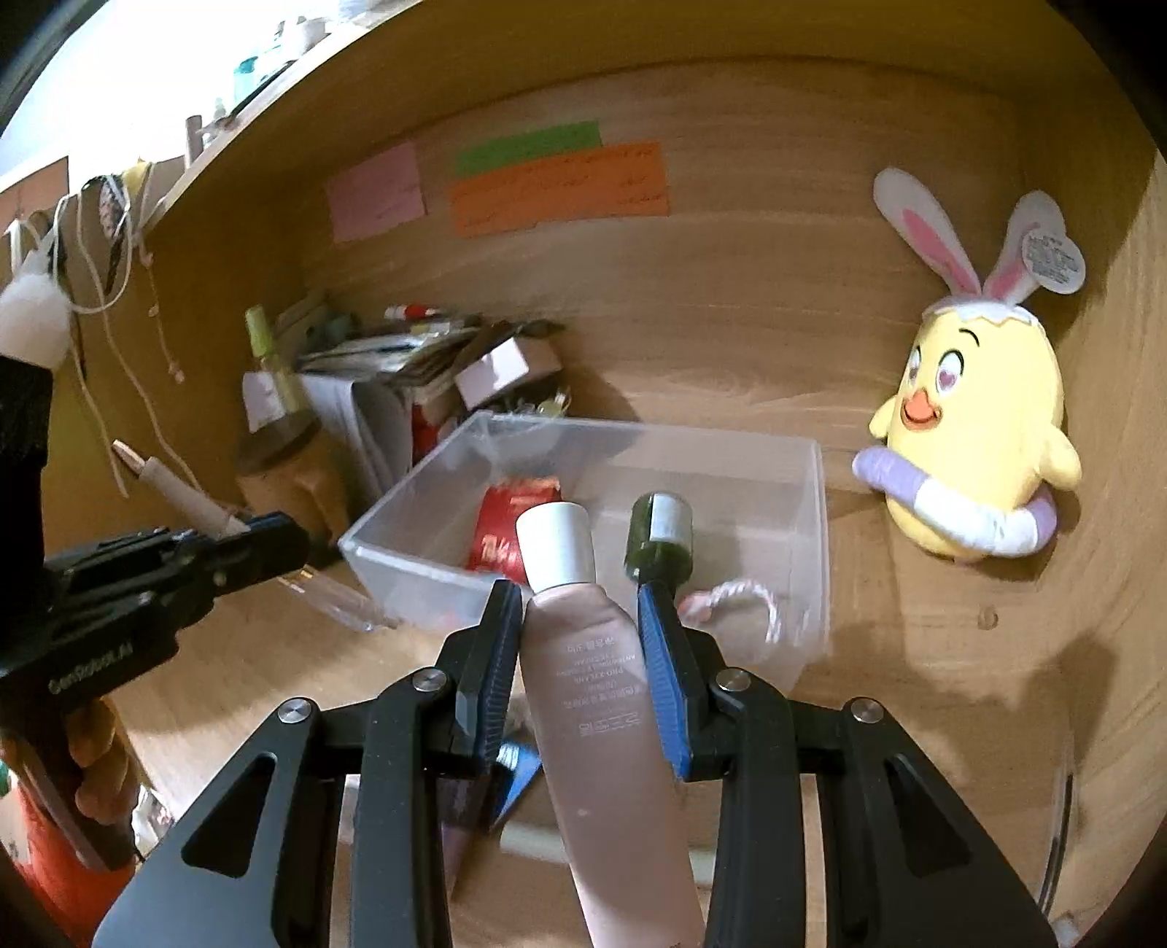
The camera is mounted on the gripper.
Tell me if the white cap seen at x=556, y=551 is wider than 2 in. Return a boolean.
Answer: False
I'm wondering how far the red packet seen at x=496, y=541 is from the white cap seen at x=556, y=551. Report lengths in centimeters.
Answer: 20.5 cm.
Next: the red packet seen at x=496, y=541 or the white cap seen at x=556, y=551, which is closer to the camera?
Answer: The white cap.
